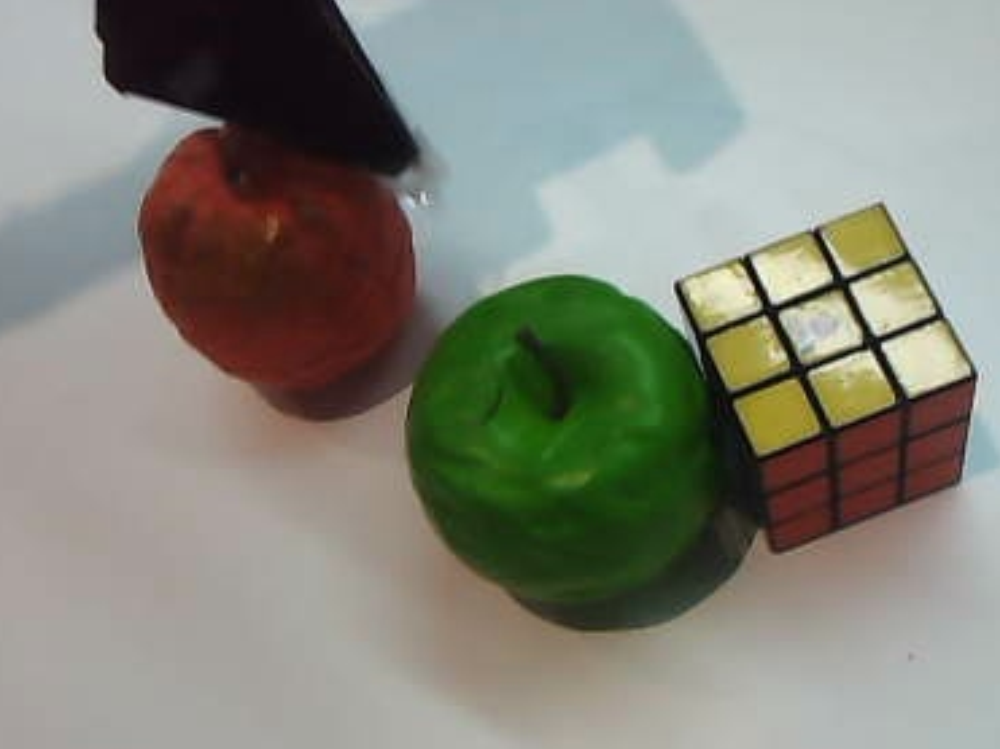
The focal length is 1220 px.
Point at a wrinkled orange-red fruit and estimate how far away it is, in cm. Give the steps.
Location: (278, 251)
Edge pixels: (236, 376), (311, 157)
Size in pixels = sqrt((311 - 236)^2 + (376 - 157)^2) = 231 px
Real size ≈ 6.5 cm
Distance = focal length * real size / size in pixels = 1220 * 6.5 / 231 = 34.3 cm
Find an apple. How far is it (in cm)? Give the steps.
Location: (559, 413)
Edge pixels: (526, 284), (597, 603)
Size in pixels = sqrt((597 - 526)^2 + (603 - 284)^2) = 327 px
Real size ≈ 8.0 cm
Distance = focal length * real size / size in pixels = 1220 * 8.0 / 327 = 29.8 cm
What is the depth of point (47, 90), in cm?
44.1
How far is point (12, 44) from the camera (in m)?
0.452
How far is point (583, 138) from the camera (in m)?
0.402
